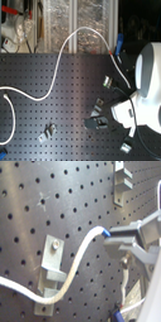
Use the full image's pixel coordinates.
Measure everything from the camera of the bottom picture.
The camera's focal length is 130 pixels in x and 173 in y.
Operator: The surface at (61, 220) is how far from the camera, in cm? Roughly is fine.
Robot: 20 centimetres.
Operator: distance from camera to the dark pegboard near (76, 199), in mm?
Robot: Looks like 213 millimetres.
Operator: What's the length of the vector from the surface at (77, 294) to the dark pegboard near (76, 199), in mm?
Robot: Close to 120 millimetres.
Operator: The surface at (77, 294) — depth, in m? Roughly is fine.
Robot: Around 0.22 metres.
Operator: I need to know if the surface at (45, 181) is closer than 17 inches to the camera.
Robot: Yes.
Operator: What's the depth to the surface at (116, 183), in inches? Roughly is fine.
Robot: About 11 inches.
